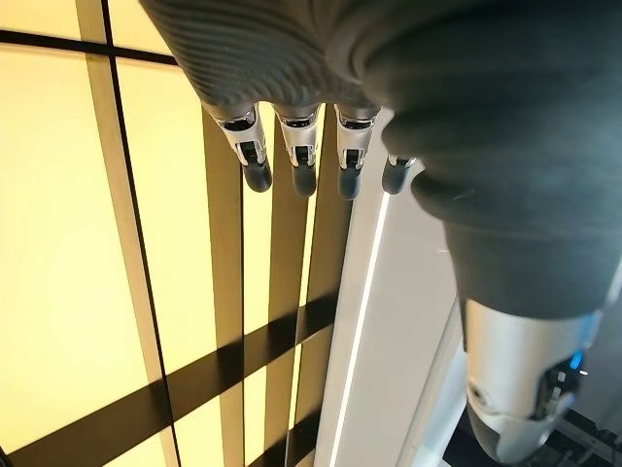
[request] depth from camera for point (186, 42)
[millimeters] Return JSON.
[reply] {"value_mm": 70}
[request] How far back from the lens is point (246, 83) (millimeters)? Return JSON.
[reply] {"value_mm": 84}
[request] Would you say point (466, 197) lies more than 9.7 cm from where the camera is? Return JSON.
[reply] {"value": false}
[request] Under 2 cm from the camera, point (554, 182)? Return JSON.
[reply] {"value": false}
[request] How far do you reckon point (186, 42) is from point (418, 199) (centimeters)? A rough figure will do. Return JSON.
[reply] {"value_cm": 6}
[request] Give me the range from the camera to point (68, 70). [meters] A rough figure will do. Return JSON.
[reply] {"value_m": 0.25}
